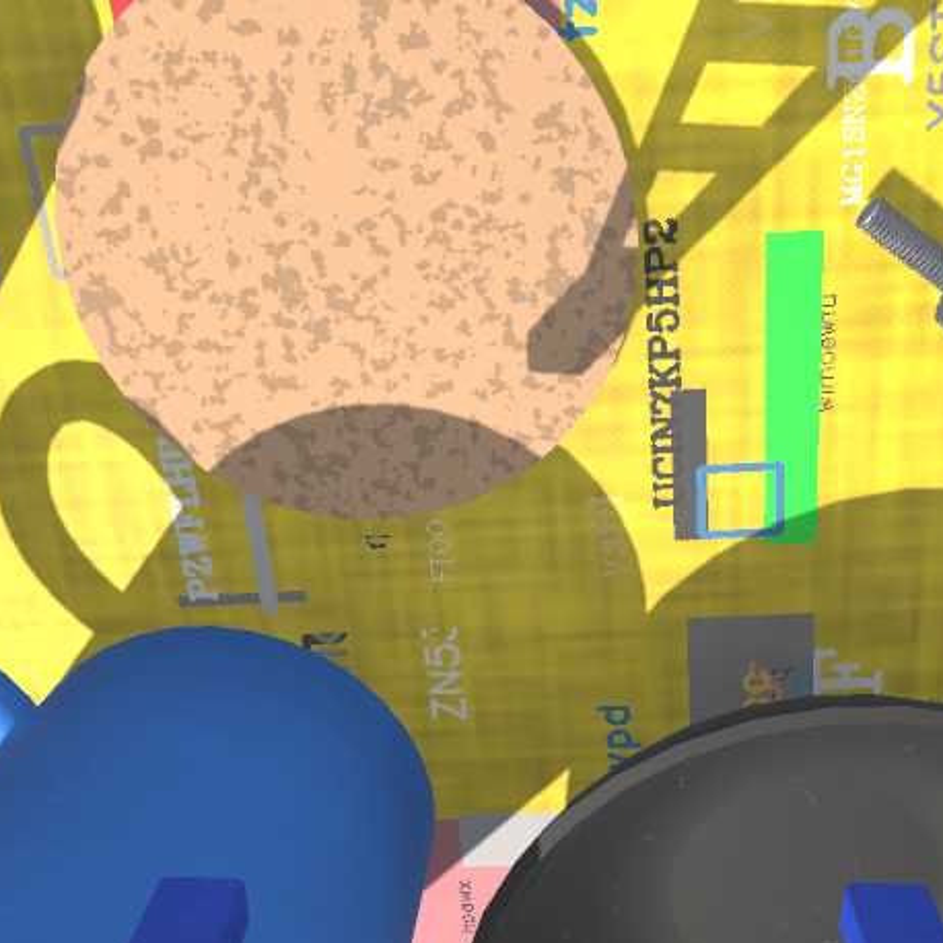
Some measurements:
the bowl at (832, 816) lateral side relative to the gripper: right
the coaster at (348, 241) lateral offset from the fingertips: 1.3 inches to the left
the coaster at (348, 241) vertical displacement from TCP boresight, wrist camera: 2.5 inches up
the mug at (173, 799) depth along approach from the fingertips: 1.5 inches
